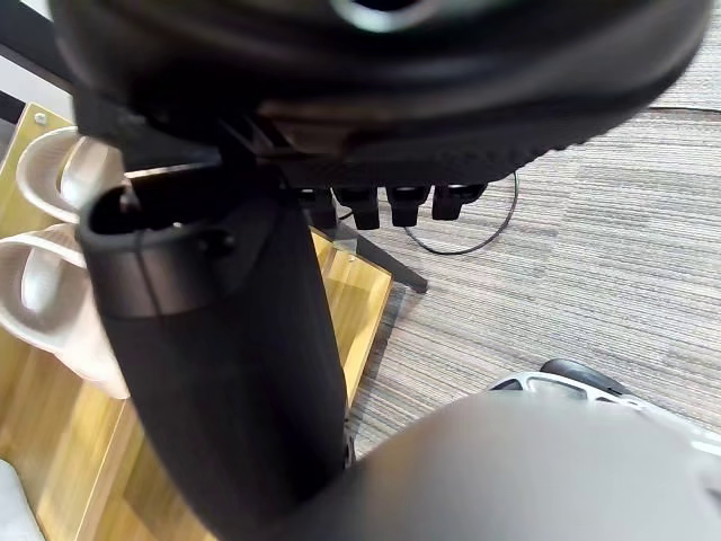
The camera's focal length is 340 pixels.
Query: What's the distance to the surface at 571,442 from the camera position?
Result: 12.4 cm.
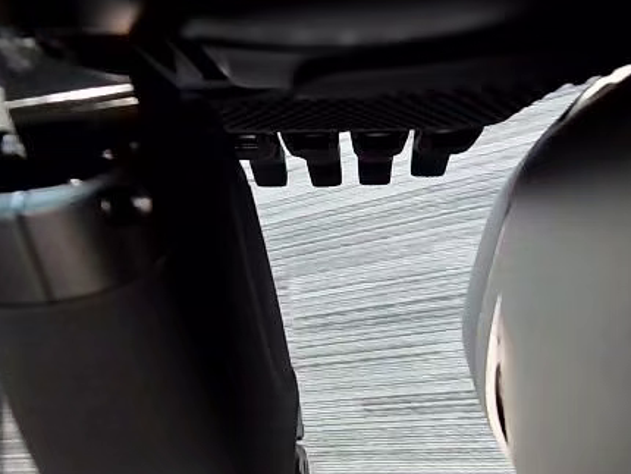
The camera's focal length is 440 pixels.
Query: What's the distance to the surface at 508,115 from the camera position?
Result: 7.5 cm.
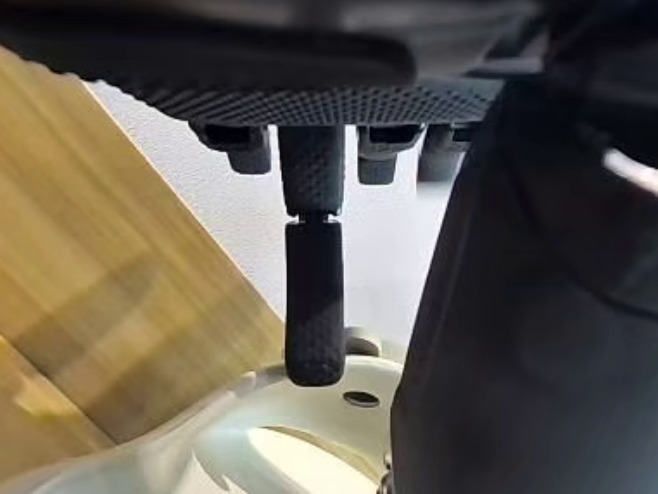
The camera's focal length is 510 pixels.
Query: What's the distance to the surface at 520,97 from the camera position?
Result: 4.9 cm.
